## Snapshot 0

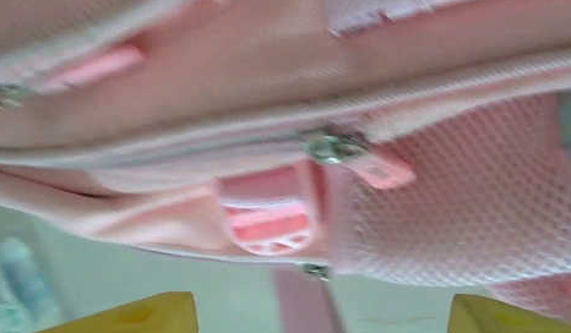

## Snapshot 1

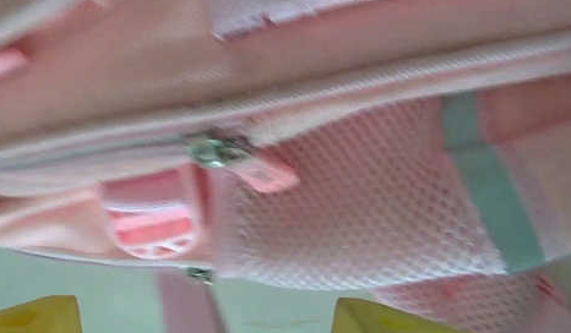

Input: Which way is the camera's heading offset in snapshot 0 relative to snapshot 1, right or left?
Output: left
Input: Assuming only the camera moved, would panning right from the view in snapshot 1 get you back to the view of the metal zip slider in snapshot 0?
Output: no
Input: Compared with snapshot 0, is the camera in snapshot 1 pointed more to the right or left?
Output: right
